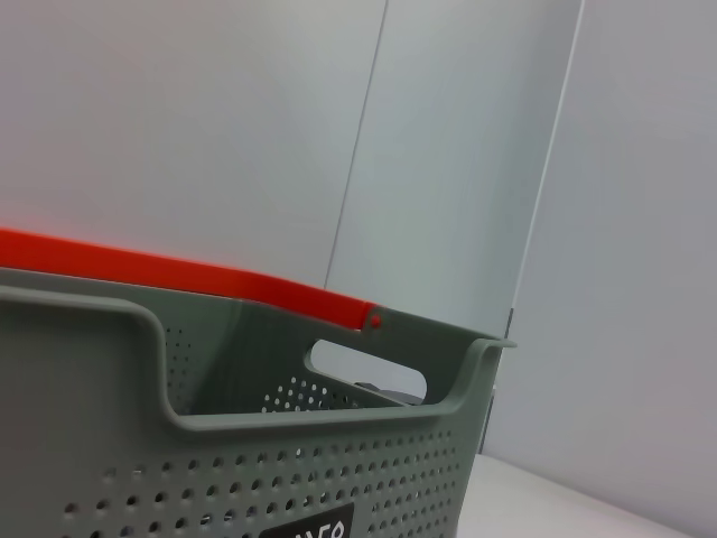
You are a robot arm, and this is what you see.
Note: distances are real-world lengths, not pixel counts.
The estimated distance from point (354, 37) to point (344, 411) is 431 millimeters.
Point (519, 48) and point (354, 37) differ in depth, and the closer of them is point (354, 37).
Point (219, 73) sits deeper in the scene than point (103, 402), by 314 millimeters.
